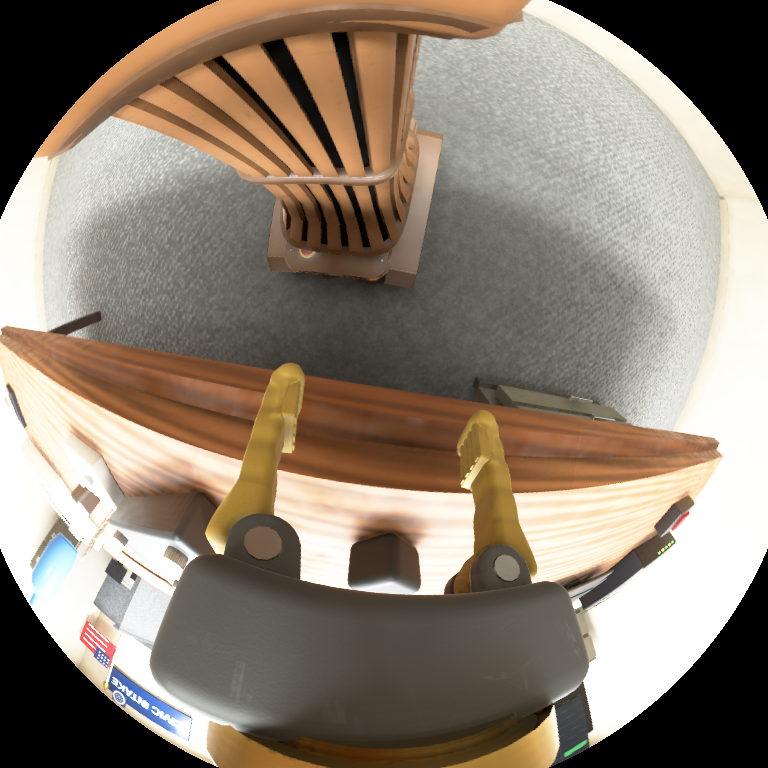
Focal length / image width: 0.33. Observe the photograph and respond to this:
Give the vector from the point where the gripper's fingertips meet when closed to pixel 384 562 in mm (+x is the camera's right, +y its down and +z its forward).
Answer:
(-1, 119, 21)

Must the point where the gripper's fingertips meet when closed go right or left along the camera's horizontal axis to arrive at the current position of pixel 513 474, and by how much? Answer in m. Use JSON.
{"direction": "right", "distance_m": 0.113}

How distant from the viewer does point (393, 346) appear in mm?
906

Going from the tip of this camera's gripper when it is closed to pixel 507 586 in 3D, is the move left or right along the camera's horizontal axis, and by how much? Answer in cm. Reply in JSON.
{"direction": "right", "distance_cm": 3.1}

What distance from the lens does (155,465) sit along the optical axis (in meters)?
0.17

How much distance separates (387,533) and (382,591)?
0.167 ft

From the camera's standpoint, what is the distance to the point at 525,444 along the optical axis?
0.21 m

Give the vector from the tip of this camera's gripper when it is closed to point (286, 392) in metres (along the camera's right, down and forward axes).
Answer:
(-0.044, -0.011, -0.031)

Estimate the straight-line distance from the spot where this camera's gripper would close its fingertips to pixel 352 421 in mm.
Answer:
71

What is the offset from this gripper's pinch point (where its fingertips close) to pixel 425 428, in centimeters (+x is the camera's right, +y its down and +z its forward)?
(3.2, 2.2, 6.7)

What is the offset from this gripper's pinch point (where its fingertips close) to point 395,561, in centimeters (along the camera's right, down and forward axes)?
(0.7, 11.9, 2.2)

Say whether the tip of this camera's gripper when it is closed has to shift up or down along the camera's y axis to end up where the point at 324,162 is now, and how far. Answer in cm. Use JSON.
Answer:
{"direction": "up", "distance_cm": 27.8}

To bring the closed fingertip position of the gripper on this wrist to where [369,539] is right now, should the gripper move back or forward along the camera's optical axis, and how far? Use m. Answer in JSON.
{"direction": "forward", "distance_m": 0.049}

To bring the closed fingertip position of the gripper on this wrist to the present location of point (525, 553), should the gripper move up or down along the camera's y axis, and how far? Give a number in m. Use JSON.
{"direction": "down", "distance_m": 0.040}

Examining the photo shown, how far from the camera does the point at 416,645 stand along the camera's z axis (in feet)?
0.08

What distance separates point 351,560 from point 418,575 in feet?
0.19

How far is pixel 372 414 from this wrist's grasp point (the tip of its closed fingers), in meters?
0.06

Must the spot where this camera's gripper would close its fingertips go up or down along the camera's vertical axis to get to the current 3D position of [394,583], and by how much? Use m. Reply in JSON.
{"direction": "down", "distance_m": 0.132}

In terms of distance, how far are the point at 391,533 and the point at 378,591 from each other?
5.2 centimetres

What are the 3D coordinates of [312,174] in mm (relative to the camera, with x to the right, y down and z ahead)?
(-99, -290, 254)
